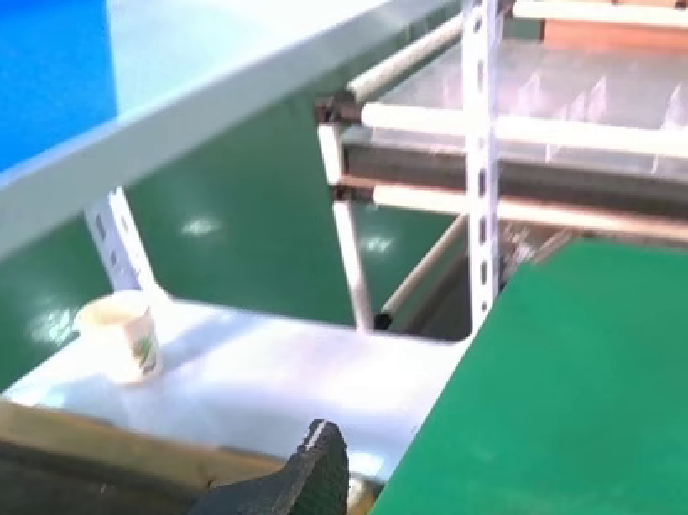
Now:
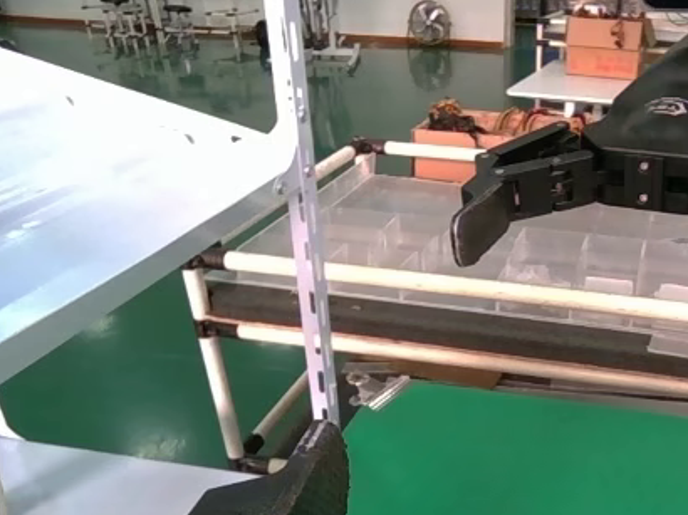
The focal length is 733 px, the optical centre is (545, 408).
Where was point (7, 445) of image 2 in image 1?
[158, 300]
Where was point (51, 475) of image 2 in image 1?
[201, 332]
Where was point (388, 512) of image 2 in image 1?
[566, 366]
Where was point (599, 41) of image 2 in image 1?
out of view
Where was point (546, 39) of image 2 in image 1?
out of view
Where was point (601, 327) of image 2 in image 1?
out of view
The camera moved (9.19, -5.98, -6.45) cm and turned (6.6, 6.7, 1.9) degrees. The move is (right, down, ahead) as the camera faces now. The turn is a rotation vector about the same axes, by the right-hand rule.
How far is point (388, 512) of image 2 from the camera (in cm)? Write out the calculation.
In image 1: (566, 366)
Lens distortion: small
Corrected for the turn = (566, 366) rotated by (-6.6, -6.7, -1.9) degrees = (480, 451)
Disparity in x = 480 - 388 = 92 px
Pixels from centre = 480 - 545 = -65 px
Depth = (focal length * move right - pixels from centre * move ahead) / disparity = (733 * 9.19 - (-65) * (-6.45)) / 92 = (6736.27 - 419.25) / 92 = 6317.02 / 92 = 68.7 cm
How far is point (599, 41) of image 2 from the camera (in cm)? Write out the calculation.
In image 1: out of view, so can't triangulate
Depth by eye ~ 354.8 cm
